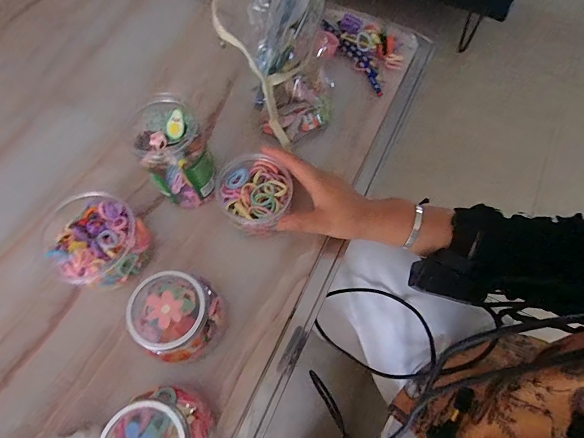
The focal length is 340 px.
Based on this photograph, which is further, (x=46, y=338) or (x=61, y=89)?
(x=61, y=89)

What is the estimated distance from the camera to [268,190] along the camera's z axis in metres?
0.383

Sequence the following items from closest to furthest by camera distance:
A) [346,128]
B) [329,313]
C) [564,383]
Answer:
[564,383], [346,128], [329,313]

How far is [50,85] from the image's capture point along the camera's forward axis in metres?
0.586

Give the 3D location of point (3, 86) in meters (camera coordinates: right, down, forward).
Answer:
(-0.476, -0.218, 0.563)

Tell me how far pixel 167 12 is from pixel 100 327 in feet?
1.636

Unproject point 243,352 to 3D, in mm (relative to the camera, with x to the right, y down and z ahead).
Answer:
(-52, 143, 365)

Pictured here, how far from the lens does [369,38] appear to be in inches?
20.32

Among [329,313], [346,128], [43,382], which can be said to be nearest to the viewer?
[43,382]

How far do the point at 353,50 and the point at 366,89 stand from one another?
0.071m

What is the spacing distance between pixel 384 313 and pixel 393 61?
37.2cm

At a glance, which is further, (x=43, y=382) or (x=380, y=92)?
(x=380, y=92)

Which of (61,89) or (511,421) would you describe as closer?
(511,421)

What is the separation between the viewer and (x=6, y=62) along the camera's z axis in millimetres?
565

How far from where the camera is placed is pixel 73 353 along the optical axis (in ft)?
1.187

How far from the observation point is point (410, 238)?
0.366m

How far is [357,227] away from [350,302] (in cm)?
15.1

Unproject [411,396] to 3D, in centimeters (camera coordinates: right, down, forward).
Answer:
(14.4, 21.4, 41.2)

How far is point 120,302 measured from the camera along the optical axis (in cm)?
38.3

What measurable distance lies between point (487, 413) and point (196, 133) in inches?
13.11

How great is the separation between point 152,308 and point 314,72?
1.172 feet

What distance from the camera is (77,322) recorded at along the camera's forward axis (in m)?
0.374

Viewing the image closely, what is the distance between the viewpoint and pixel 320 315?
1.783ft
